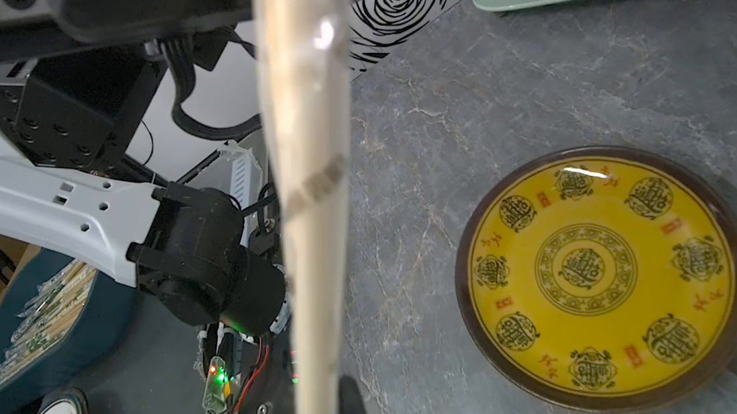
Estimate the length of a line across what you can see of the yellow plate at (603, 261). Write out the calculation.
Physical size ≈ 14.3 cm
Opposite edges: (577, 149), (629, 409)
Apparent size = sqrt((629 - 577)^2 + (409 - 149)^2) = 265 px
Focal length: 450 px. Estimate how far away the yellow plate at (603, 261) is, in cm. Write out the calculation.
Depth = focal length * physical size / apparent size = 450 * 14.3 / 265 = 24.3 cm
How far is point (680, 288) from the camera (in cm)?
23.6
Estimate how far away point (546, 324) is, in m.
0.269
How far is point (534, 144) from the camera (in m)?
0.345
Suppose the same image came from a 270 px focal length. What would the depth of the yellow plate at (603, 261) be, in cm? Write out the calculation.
Depth = focal length * physical size / apparent size = 270 * 14.3 / 265 = 14.6 cm
